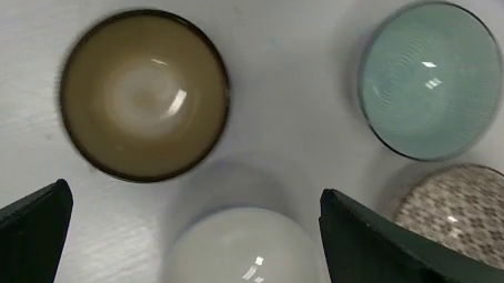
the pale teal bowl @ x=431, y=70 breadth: 11 centimeters
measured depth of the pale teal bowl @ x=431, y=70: 35 centimeters
